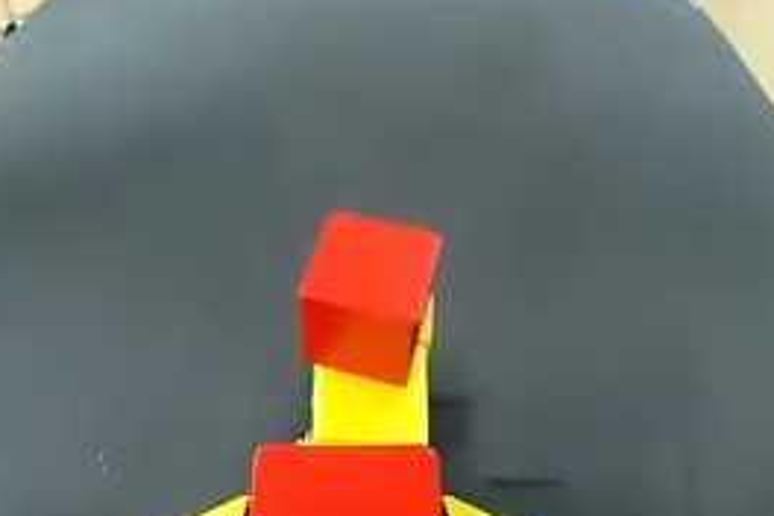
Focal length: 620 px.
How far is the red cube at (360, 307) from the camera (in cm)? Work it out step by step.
Physical span ≈ 3.9 cm
Edge pixels: (344, 371), (383, 224)
Span in pixels = √((383 − 344)² + (371 − 224)²) = 152 px
Depth = focal length × physical span / span in pixels = 620 × 3.9 / 152 = 15.9 cm
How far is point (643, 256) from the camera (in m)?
0.317
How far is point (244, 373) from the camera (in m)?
0.266
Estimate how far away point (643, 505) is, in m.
0.228
